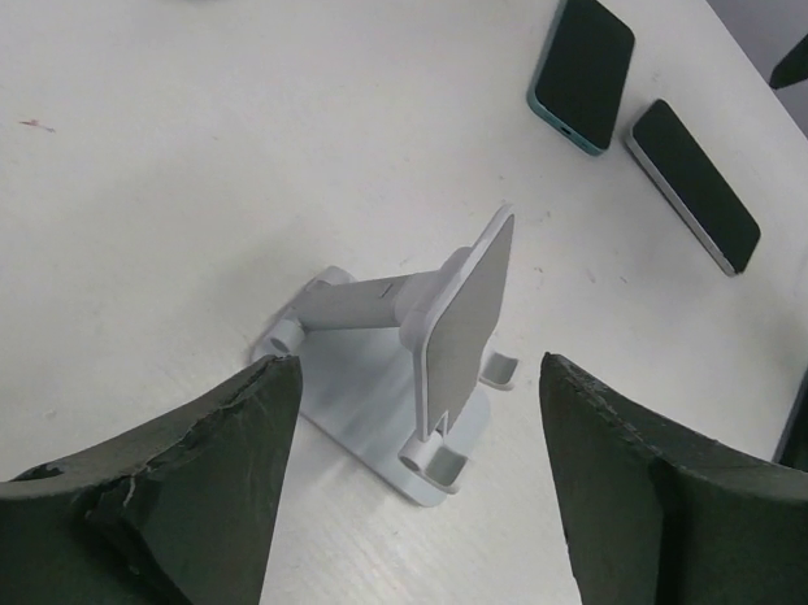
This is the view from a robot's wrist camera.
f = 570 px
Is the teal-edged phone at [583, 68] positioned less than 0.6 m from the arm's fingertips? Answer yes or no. yes
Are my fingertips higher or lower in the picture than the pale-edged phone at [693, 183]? lower
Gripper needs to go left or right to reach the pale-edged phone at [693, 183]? right
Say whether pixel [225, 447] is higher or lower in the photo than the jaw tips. lower
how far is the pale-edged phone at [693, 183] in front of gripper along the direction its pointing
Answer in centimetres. 26.8
